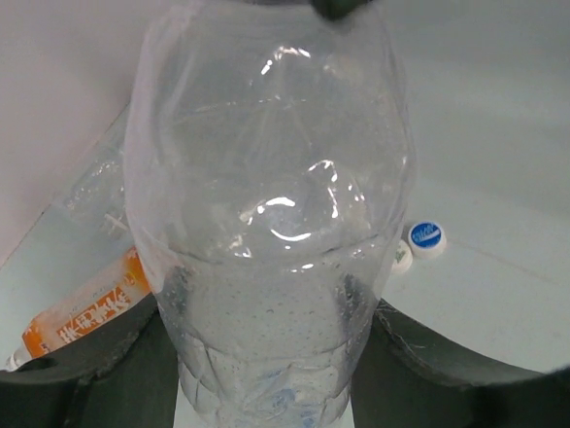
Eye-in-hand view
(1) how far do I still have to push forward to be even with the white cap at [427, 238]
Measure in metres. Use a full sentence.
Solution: For the fingertips to be even with the white cap at [427, 238], the arm must advance 0.138 metres.
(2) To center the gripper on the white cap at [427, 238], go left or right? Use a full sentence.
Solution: The lateral correction needed for the white cap at [427, 238] is to the right.
